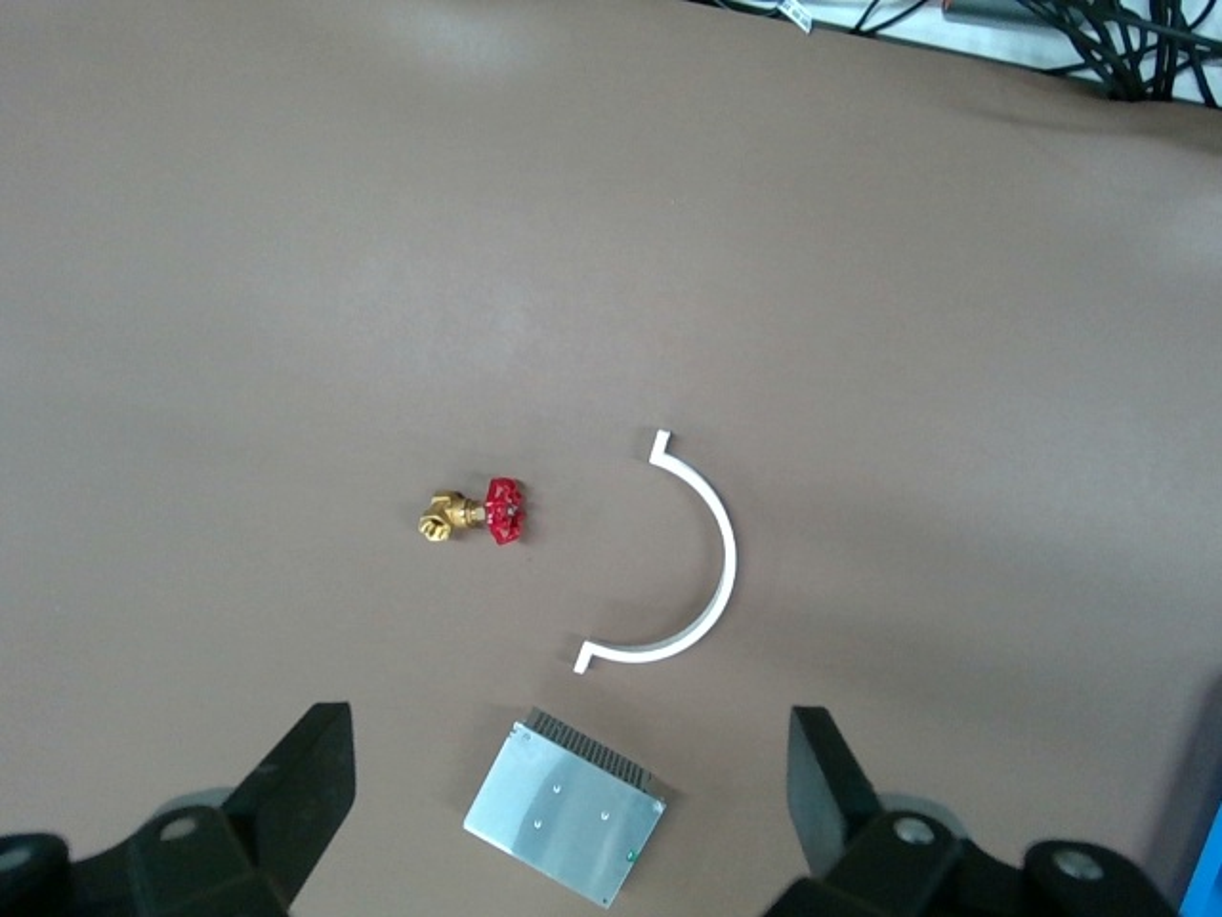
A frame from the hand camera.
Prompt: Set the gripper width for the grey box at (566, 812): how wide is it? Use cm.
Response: 13.1 cm

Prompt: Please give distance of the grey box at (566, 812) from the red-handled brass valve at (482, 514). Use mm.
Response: 237 mm

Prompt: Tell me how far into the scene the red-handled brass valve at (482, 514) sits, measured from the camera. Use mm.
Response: 574 mm

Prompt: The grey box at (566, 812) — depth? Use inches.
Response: 22.2 in

